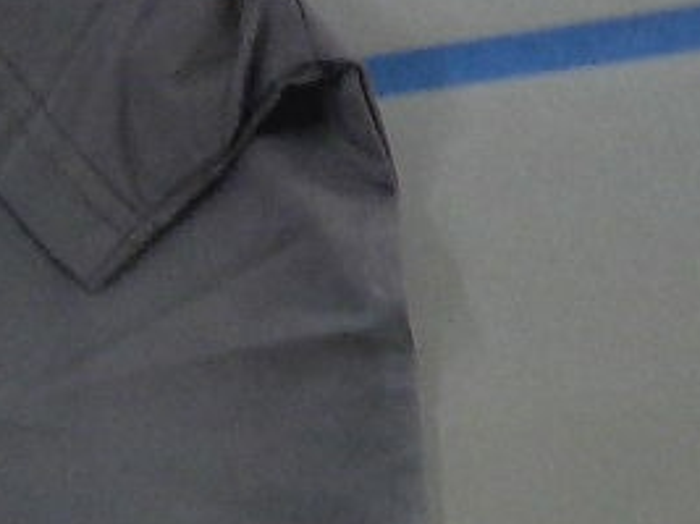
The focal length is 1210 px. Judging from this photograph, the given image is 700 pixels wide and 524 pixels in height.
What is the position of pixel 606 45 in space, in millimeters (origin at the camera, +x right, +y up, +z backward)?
(55, 47, -261)

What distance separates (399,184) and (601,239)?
0.045 m

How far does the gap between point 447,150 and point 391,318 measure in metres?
0.039

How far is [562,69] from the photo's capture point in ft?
0.860

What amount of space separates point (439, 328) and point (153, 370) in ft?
0.214

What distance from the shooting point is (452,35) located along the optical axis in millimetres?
266

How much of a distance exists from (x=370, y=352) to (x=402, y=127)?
0.165 feet

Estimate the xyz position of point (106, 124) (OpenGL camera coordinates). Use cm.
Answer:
(-5.5, 3.1, -27.2)

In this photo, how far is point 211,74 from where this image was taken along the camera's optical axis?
267 mm

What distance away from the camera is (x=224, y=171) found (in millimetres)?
271

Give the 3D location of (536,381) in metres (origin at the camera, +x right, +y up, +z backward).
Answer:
(0.040, -0.026, -0.262)

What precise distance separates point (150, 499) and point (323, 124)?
0.093 metres

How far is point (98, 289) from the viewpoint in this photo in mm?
276

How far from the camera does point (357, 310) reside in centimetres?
26.7

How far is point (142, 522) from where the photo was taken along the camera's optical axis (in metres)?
0.274

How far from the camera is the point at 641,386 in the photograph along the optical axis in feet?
0.850

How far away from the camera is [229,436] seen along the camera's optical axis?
0.891 feet
